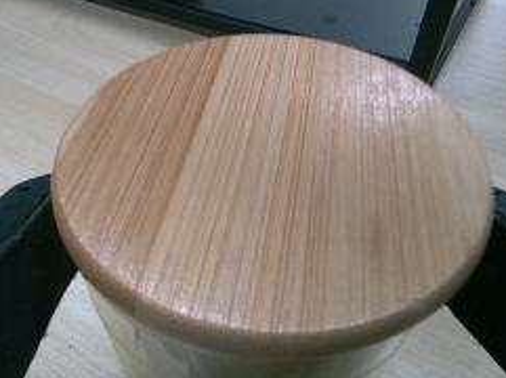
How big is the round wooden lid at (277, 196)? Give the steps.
Actual size ~ 6.9 cm
Opposite edges: (53, 196), (492, 196)
Apparent size = 492 - 53 = 439 px
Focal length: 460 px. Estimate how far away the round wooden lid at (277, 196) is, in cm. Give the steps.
Depth = focal length * actual size / apparent size = 460 * 6.9 / 439 = 7.2 cm
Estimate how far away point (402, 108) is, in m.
0.086
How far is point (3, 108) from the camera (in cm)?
26.1
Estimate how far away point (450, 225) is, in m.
0.067
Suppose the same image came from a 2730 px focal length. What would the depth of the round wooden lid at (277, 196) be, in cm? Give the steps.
Depth = focal length * actual size / apparent size = 2730 * 6.9 / 439 = 42.9 cm
